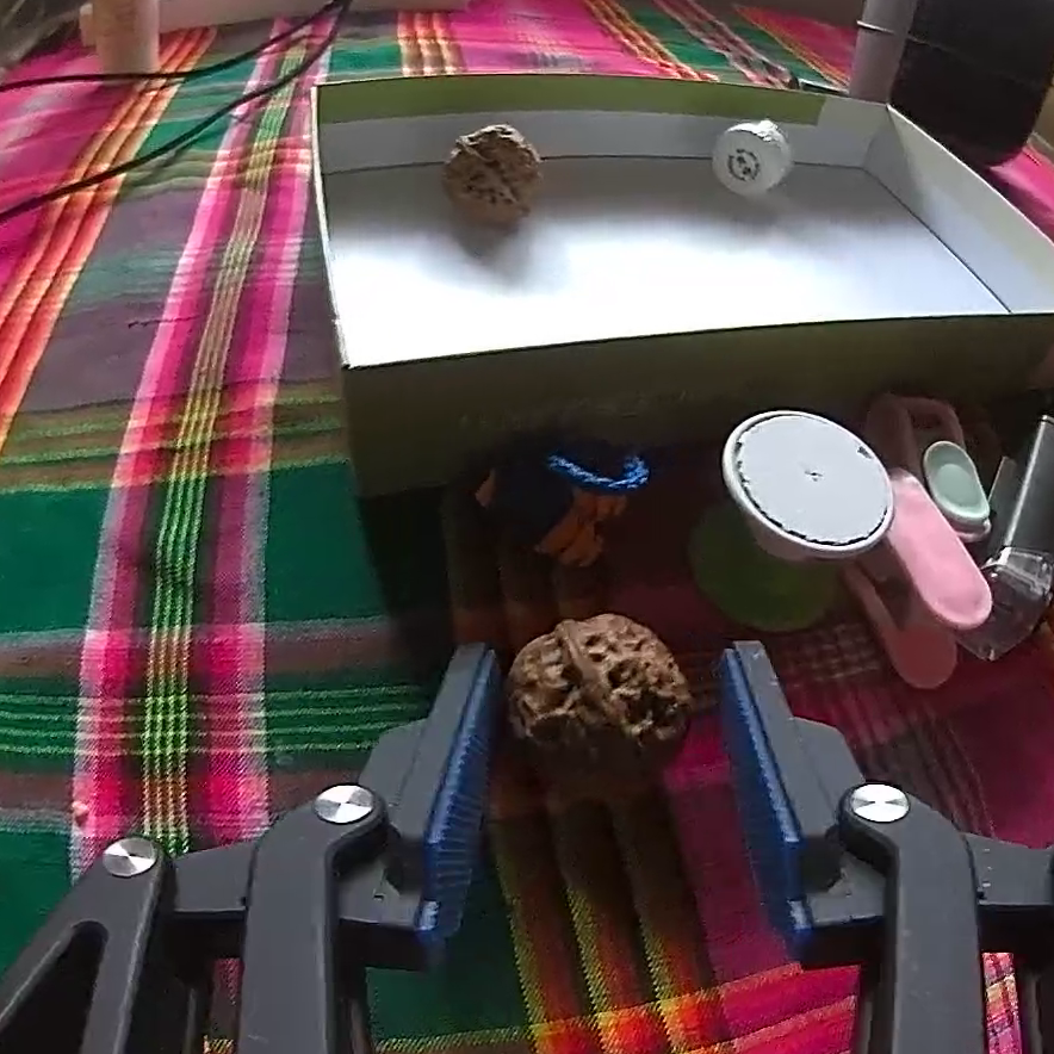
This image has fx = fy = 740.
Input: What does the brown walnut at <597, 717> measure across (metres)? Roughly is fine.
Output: 0.03 metres
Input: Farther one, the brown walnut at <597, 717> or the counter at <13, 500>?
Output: the counter
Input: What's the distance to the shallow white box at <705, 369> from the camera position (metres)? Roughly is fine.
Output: 0.15 metres
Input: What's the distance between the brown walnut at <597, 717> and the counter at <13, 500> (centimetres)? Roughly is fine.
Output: 14 centimetres
